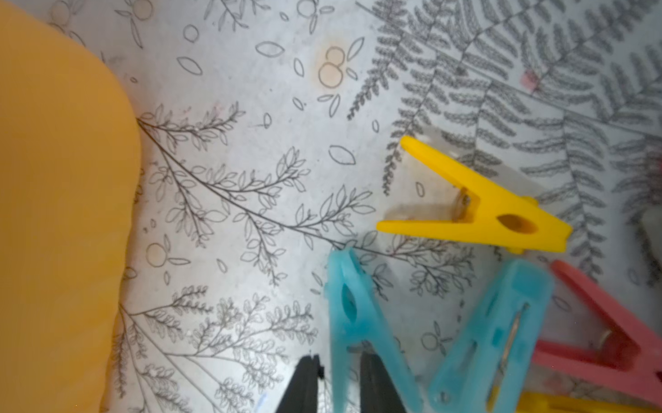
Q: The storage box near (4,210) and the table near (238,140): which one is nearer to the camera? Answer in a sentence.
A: Comparing the storage box near (4,210) with the table near (238,140), the nearer to the camera is the storage box.
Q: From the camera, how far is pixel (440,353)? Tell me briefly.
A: Pixel (440,353) sits 4.2 in from the camera.
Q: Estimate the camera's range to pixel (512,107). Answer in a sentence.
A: By my estimate, pixel (512,107) is 3.9 in from the camera.
